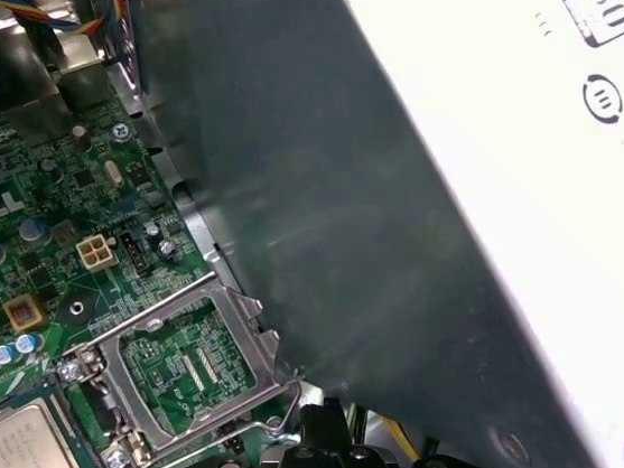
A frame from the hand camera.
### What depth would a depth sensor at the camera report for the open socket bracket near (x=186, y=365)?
168 mm.

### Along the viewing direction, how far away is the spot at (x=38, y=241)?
160 mm.

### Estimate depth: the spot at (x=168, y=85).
135 mm.

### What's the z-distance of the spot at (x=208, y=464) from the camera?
101 mm.

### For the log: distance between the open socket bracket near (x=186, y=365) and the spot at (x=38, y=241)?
72 mm.

